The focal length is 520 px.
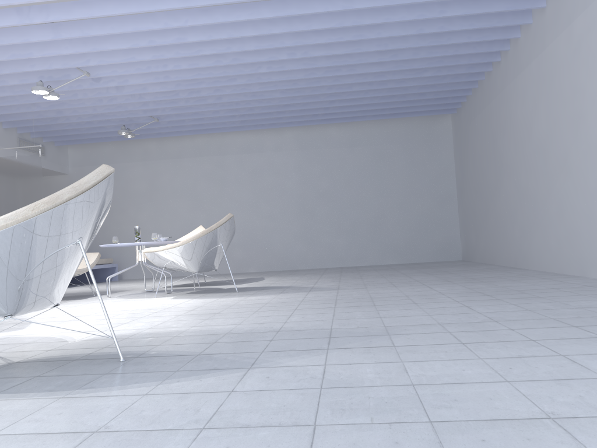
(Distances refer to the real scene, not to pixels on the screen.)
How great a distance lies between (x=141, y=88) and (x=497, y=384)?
20.1ft

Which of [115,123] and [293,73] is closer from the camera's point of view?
[293,73]

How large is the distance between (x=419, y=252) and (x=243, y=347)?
23.8 feet

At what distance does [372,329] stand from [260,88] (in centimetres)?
500

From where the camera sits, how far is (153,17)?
4.71m

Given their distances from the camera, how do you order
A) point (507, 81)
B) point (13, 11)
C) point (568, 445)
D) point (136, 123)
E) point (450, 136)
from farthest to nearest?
point (450, 136) → point (136, 123) → point (507, 81) → point (13, 11) → point (568, 445)

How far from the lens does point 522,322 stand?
2.29 meters

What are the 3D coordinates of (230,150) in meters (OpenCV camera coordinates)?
(-1.23, -1.33, 9.35)

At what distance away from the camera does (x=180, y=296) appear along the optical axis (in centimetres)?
482

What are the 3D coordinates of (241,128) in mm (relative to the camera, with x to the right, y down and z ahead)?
(-987, -1649, 8889)

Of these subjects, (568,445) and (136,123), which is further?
(136,123)

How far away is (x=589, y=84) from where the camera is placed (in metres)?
4.04

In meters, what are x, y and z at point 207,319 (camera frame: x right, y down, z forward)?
(-0.54, 0.56, 3.05)

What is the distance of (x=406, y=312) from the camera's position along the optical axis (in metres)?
2.84

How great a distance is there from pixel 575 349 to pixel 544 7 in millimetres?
4131

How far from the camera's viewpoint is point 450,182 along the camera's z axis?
8.97 metres

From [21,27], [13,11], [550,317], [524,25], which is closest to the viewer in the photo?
[550,317]

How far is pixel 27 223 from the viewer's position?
1696 mm

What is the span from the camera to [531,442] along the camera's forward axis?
0.97 m

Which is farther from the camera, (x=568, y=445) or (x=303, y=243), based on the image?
(x=303, y=243)

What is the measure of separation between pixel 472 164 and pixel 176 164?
5.11m

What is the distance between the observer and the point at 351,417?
1.17 meters

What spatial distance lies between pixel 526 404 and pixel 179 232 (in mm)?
8624
